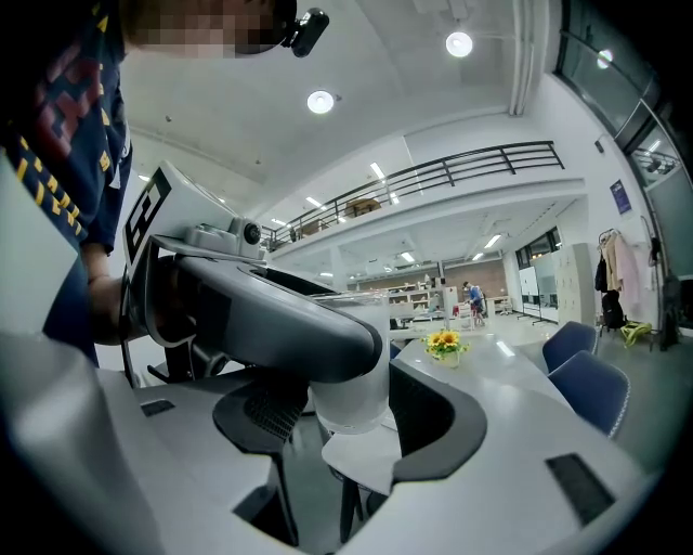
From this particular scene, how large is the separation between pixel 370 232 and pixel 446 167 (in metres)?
2.10

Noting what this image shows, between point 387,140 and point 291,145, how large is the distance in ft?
8.80

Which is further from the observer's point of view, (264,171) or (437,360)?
(264,171)

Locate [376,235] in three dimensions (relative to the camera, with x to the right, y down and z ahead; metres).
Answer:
(0.583, -0.923, 3.264)

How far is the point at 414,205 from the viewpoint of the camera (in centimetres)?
269.4

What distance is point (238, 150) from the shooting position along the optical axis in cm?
371.1

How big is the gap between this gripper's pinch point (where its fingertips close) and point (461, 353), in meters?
0.99

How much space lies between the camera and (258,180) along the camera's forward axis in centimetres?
491.1

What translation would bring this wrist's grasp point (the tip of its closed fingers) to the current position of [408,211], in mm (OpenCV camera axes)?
(1143, -1338, 2711)

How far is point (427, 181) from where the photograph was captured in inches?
112.15

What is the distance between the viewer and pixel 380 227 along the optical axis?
311.2 cm

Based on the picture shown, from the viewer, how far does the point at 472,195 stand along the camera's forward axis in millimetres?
2228

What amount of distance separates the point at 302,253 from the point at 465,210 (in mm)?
3744

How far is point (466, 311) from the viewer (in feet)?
14.42

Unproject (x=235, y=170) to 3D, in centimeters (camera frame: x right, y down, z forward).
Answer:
(-393.5, -385.1, 441.0)

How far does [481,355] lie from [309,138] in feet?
18.09

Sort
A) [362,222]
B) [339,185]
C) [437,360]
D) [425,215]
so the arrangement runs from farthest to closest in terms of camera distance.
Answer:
[339,185] > [362,222] > [425,215] > [437,360]

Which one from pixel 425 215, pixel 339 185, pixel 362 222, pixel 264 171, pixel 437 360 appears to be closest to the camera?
pixel 437 360

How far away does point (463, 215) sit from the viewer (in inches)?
97.47

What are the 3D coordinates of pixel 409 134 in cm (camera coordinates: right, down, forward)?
(154.7, -364.4, 313.6)

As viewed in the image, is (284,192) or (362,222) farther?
(284,192)

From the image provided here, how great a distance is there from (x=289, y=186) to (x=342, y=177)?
197.1cm

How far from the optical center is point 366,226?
10.701 feet

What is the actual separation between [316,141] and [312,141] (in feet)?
0.42

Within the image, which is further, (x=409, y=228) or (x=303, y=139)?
(x=303, y=139)

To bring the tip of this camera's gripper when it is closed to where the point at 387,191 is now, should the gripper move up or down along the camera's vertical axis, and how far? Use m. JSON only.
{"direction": "up", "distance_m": 2.025}

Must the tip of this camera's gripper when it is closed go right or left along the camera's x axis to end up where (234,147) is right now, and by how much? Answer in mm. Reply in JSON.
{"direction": "left", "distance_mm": 3499}
